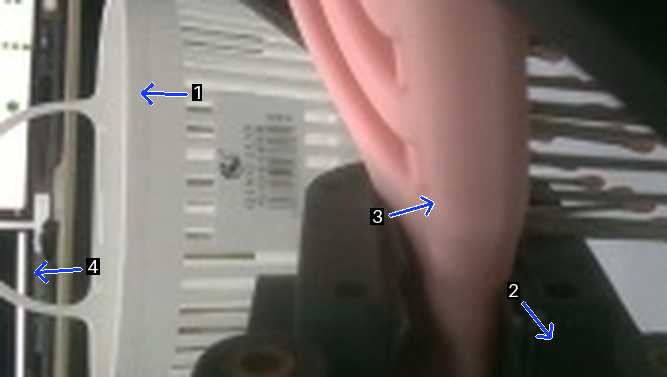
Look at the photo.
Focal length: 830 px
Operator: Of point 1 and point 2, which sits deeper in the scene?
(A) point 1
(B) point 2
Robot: A
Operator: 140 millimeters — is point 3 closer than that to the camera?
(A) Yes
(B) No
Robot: A
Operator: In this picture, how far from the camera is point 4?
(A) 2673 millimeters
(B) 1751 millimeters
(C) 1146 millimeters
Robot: B
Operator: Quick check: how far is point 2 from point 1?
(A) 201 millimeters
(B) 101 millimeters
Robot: A
